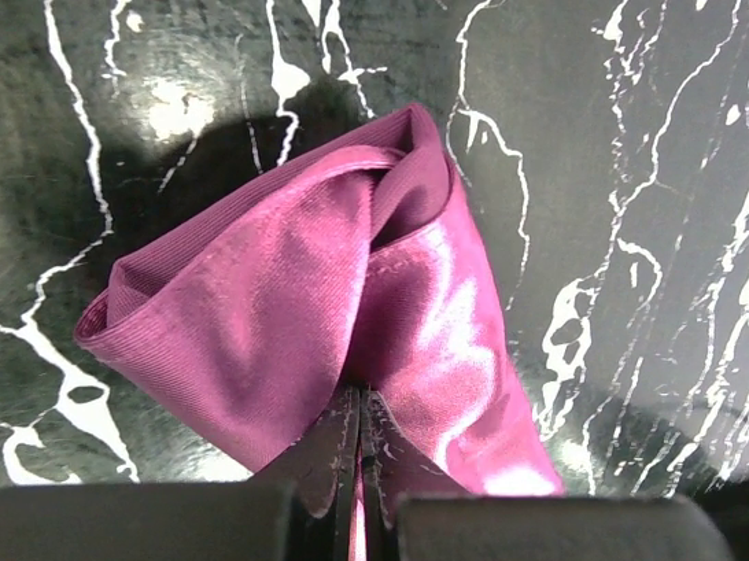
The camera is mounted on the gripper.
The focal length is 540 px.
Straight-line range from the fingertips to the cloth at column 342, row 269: 5.0 cm.
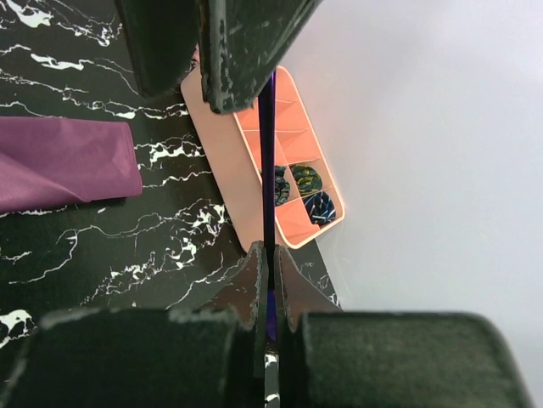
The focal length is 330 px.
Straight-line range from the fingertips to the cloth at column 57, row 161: 26.1 cm.
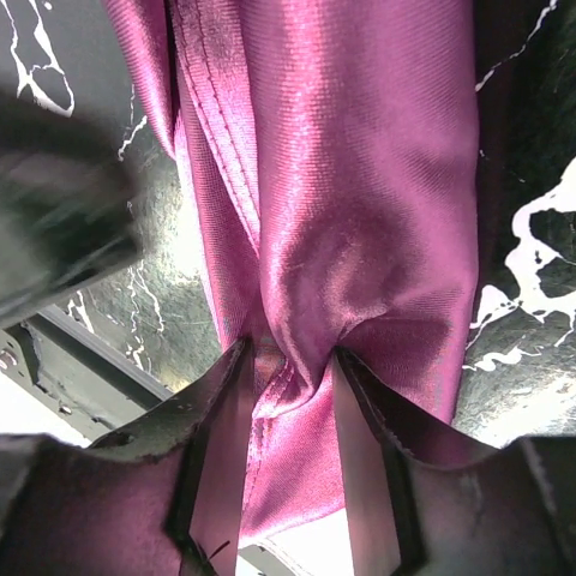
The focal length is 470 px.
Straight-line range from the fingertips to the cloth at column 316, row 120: 8.0 cm.
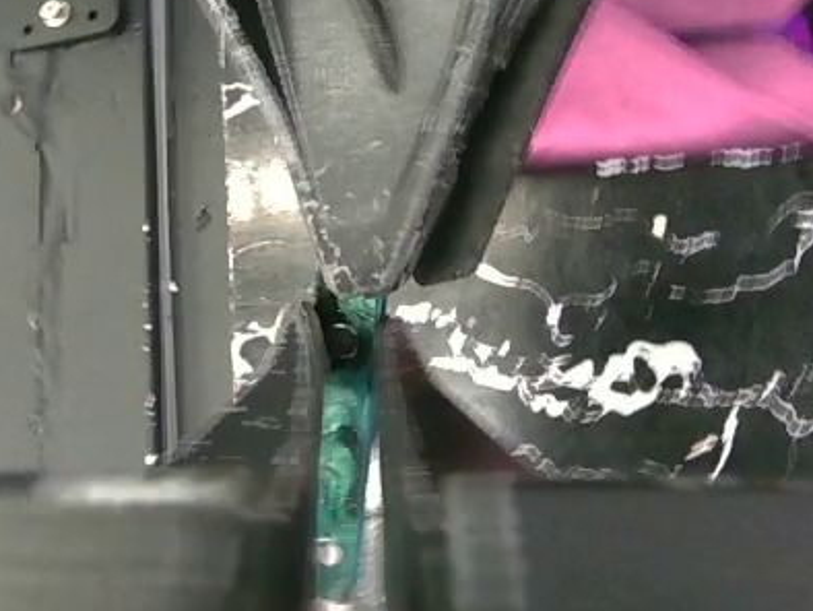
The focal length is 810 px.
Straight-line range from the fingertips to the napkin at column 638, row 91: 23.0 cm.
